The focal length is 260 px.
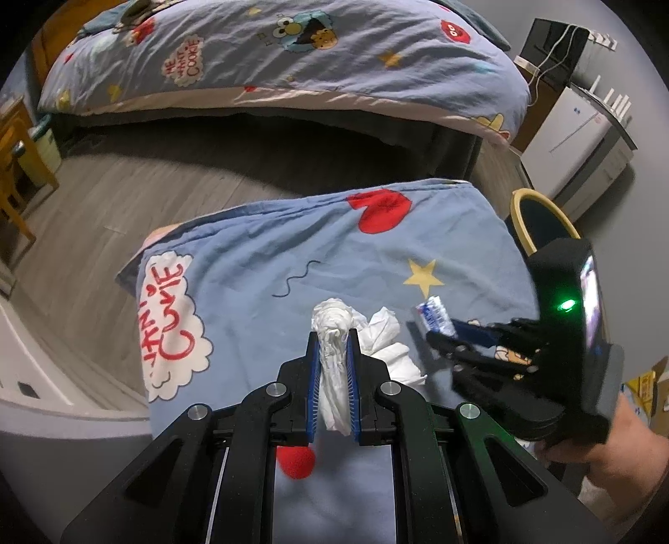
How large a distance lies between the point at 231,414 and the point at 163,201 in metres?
0.69

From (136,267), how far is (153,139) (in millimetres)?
769

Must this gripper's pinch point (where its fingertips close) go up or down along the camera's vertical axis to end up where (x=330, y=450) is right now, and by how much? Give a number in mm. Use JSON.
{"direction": "down", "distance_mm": 115}

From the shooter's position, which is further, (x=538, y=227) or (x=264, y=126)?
(x=264, y=126)

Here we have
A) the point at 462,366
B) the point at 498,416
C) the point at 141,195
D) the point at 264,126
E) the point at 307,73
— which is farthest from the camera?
the point at 264,126

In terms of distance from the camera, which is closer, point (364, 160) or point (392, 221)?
point (392, 221)

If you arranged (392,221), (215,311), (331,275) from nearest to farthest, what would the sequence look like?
(215,311)
(331,275)
(392,221)

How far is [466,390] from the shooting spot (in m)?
0.14

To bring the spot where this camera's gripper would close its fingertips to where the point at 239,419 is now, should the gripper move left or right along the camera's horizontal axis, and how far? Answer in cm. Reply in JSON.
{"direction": "left", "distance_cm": 2.6}

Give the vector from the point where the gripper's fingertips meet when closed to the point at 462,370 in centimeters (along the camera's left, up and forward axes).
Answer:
(-8.9, -3.0, 2.3)

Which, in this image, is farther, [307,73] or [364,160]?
[364,160]

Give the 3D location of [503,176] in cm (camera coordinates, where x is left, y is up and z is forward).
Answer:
(-75.0, 44.3, 89.6)

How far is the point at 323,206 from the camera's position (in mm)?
291

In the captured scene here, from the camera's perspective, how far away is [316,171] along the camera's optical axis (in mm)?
672

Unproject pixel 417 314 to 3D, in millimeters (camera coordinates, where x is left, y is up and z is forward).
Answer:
(-81, -36, 240)

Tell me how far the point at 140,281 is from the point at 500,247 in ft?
1.57

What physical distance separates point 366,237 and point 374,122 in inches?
14.93

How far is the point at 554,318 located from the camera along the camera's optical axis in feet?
0.30

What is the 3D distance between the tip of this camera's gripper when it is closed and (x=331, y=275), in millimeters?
141

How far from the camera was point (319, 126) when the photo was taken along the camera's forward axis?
782 mm

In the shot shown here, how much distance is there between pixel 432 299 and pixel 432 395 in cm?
9.7

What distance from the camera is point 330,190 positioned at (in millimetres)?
644

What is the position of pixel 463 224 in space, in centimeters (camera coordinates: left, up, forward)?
(-18.8, 7.6, 33.5)

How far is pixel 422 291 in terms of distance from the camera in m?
0.28

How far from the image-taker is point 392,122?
489mm

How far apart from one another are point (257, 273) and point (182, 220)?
1.421 feet

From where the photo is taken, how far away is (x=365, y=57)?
376 mm
